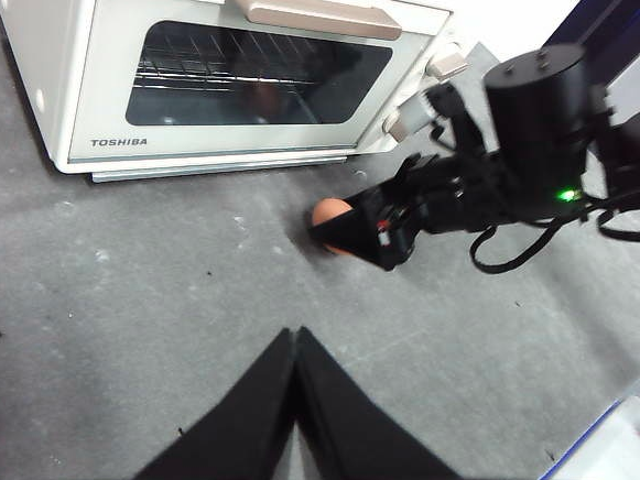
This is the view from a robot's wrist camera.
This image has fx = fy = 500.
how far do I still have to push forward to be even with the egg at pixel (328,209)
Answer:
The egg at pixel (328,209) is 0.334 meters ahead.
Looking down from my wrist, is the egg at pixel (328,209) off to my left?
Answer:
Nope.
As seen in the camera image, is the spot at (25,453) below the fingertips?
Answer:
Yep.
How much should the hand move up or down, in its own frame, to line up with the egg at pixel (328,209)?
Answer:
It's 0.082 meters down.
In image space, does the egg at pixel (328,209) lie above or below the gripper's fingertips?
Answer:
The egg at pixel (328,209) appears above the gripper's fingertips in the photo.
